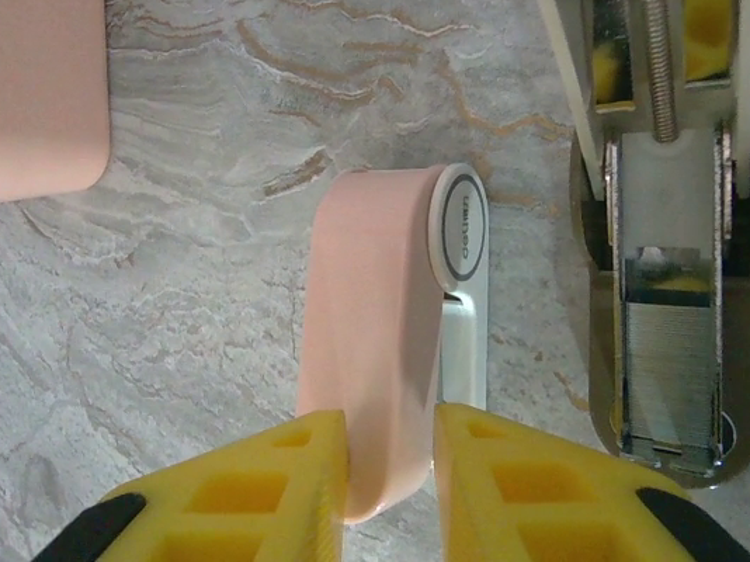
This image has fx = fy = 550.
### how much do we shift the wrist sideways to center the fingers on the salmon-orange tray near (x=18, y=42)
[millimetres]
left: 108 mm

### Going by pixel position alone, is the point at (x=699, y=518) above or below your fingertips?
below

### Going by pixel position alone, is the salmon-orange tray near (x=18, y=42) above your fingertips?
yes

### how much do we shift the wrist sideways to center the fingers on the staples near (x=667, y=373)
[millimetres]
right: 45 mm

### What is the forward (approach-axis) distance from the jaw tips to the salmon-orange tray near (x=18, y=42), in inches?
3.9 in

